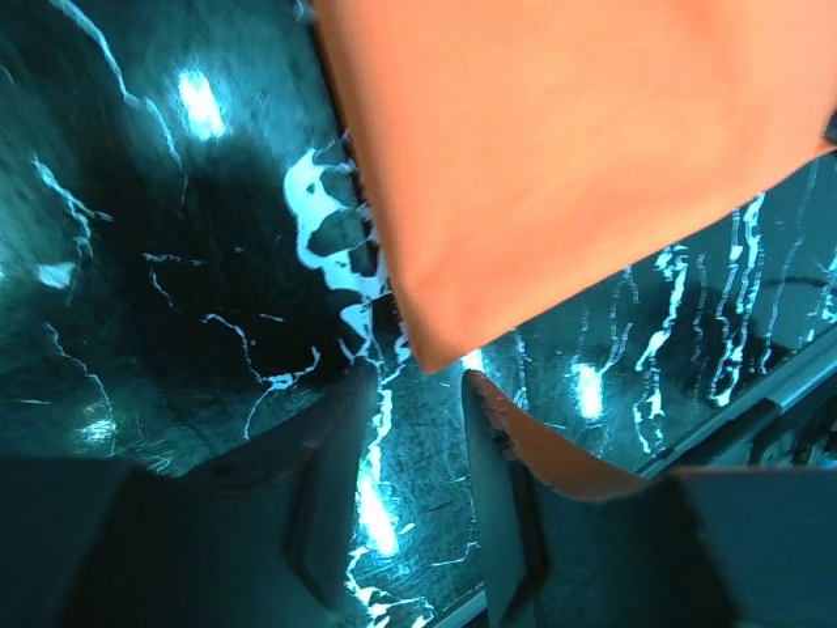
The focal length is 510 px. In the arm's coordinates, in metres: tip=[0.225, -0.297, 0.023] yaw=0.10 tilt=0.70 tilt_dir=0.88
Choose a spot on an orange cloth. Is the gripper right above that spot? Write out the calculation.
Orange cloth: at (542, 143)
Going straight down, the gripper lands at: (395, 368)
Offset right in the picture ≈ 0.039 m
Offset up in the picture ≈ 0.066 m
Picture right, in the arm's axes = (cos(yaw), sin(yaw)) = (cos(0.10), sin(0.10)) = (0.995, 0.100)
Picture up, in the arm's axes = (-sin(yaw), cos(yaw)) = (-0.100, 0.995)
Move = offset right · picture right + offset up · picture up = 0.039 · (0.995, 0.100) + 0.066 · (-0.100, 0.995) = (0.032, 0.070) m
Goal = tip + move = (0.225, -0.297) + (0.032, 0.070) = (0.257, -0.227) m
Length of the move = √(0.032² + 0.070²) = 0.077 m
Lined up (within 0.02 m)? 0.077 ≥ 0.02, so no
